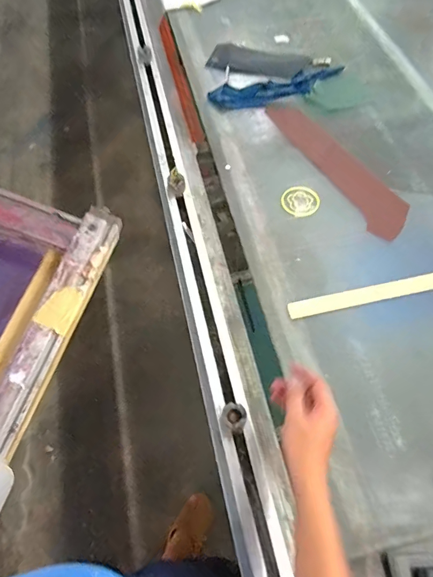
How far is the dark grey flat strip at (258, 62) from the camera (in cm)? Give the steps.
Edge pixels: (214, 49), (312, 64)
Actual size ~ 27.5 cm
Size in pixels = sqrt((312 - 214)**2 + (64 - 49)**2) = 99 px
Focal length ~ 410 px
Depth = focal length * actual size / size in pixels = 410 * 27.5 / 99 = 113.9 cm
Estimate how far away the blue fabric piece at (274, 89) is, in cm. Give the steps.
Edge pixels: (208, 92), (341, 72)
Actual size ~ 35.4 cm
Size in pixels = sqrt((341 - 208)**2 + (92 - 72)**2) = 134 px
Depth = focal length * actual size / size in pixels = 410 * 35.4 / 134 = 108.3 cm
